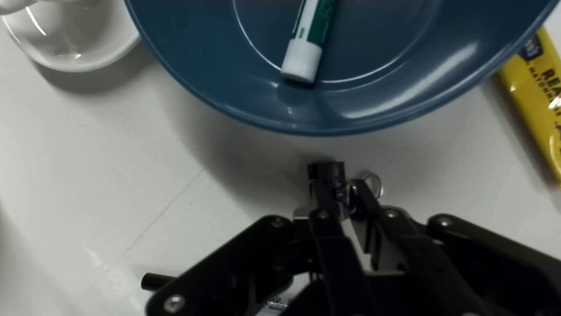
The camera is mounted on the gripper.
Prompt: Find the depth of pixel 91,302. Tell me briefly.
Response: About 9.0 inches.

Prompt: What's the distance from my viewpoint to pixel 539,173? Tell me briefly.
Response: That's 6.3 inches.

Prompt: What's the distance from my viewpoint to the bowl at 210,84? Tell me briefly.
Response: I'd say 5.8 inches.

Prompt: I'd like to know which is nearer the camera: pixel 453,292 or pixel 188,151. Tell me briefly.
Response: Pixel 453,292 is closer.

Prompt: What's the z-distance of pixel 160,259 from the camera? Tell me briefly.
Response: The camera is 8.4 inches from pixel 160,259.

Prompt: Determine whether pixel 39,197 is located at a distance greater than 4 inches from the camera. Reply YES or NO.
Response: YES

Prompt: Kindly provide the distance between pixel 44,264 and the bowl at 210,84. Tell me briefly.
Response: Estimated: 7.9 inches.

